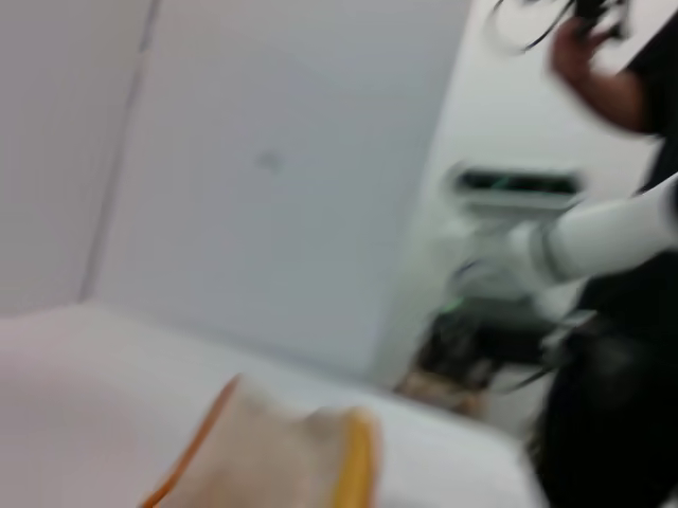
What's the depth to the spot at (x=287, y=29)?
Measured from the camera, the spot at (x=287, y=29) is 34.2 inches away.
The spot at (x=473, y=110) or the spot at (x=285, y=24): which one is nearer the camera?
Looking at the spot at (x=473, y=110) and the spot at (x=285, y=24), what sits nearer the lens is the spot at (x=285, y=24).
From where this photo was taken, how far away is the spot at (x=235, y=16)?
The picture puts the spot at (x=235, y=16) at a depth of 34.5 inches.
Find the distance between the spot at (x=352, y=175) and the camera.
Seen from the camera, the spot at (x=352, y=175) lies at a depth of 34.2 inches.
